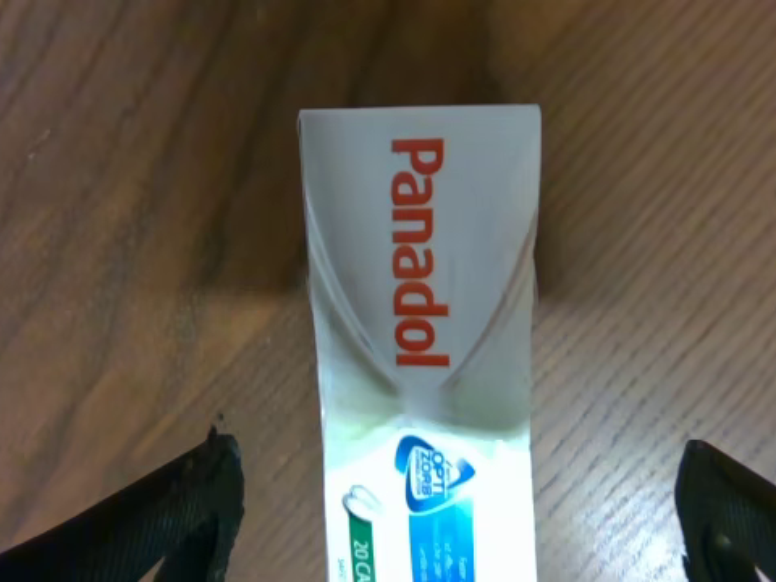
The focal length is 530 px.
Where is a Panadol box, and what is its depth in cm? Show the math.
Pixel: (419, 172)
Edges: (317, 344), (529, 344)
Size in the image = 529 - 317 = 212 px
Real size ≈ 4.6 cm
Depth = focal length × real size / size in the image = 530 × 4.6 / 212 = 11.5 cm
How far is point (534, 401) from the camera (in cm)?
14.3
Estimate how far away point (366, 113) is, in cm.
10.7
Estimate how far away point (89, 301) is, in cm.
14.2
